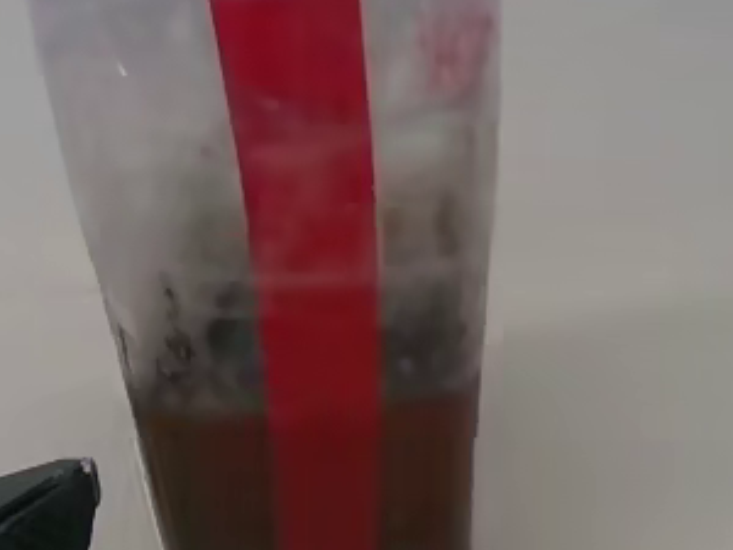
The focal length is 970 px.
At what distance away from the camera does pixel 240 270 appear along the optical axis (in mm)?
109

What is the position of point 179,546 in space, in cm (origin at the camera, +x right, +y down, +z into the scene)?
(-2.6, 3.8, 13.0)

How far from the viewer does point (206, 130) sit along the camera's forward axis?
102 millimetres

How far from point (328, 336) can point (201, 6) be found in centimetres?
3.8

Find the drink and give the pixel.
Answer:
(228, 546)

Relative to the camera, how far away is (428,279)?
110mm

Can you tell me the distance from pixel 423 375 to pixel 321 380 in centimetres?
1.2

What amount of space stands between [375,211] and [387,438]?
30 millimetres

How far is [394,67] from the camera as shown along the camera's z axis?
0.329 ft

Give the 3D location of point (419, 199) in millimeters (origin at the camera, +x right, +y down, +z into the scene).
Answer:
(6, -8, 106)

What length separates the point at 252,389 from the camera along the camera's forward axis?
0.377 ft

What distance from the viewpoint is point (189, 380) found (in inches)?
4.53

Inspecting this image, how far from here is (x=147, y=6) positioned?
9.8 centimetres

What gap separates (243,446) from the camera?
11.9cm

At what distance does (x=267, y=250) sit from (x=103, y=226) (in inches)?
0.75
